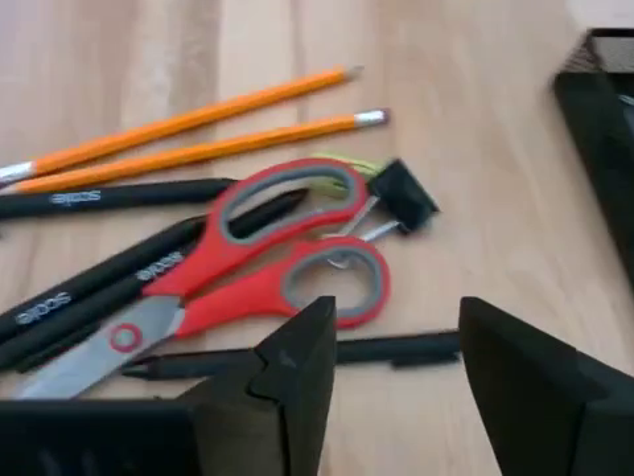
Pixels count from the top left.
<question>Find the depth of the black binder clip at <403, 195>. (in inches) Leave out the unit.</question>
<answer>7.6</answer>
<question>Find the depth of the red-handled scissors at <238, 296>. (in inches) Leave out the unit.</question>
<answer>6.8</answer>
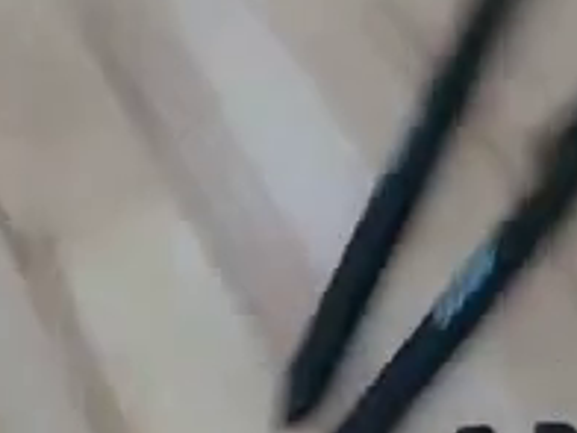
<question>Find the depth of the pens at <478, 296>. (in inches) Leave out the unit.</question>
<answer>7.9</answer>
<question>Find the depth of the spot at <451, 22>. (in inches) Leave out the unit.</question>
<answer>8.8</answer>
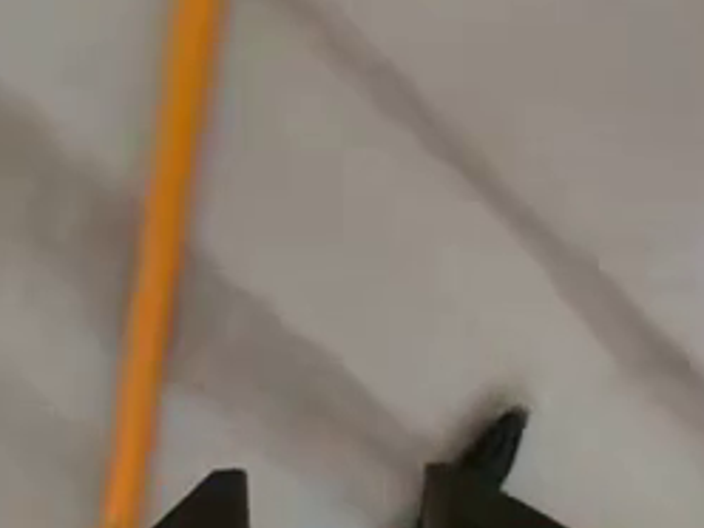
<question>Find the depth of the orange pencil at <154, 273>. (in inches) Leave out the unit.</question>
<answer>6.7</answer>
<question>Find the depth of the spot at <364, 185>. (in inches) Leave out the unit.</question>
<answer>6.8</answer>
